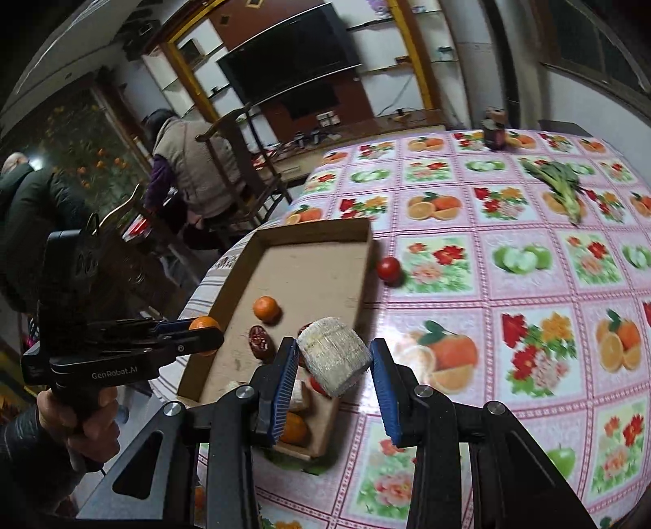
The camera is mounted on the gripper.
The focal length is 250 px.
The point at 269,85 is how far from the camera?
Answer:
181.8 centimeters
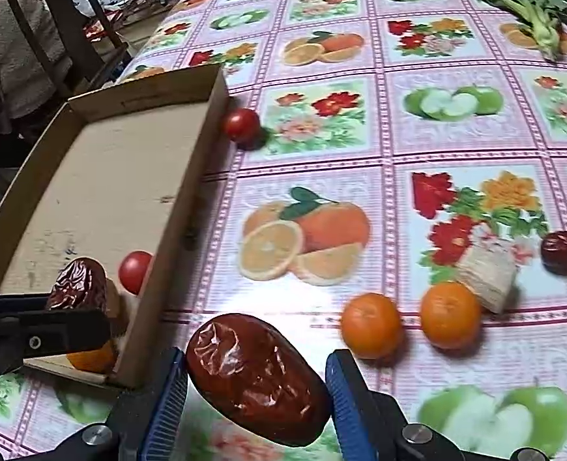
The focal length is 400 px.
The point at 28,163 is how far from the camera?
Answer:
36.4 centimeters
